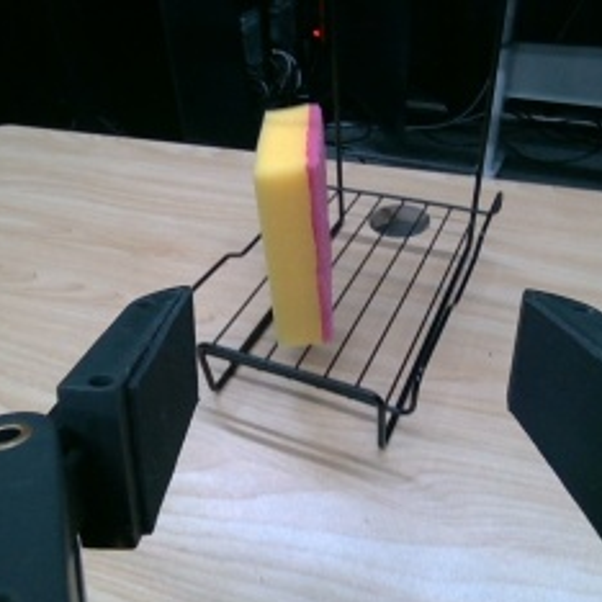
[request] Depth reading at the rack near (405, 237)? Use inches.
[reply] 17.3 in.
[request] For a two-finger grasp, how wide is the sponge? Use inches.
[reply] Around 1.2 in across.
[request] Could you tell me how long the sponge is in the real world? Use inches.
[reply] Looks like 4.8 in.
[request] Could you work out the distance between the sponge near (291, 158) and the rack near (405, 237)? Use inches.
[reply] approx 8.4 in
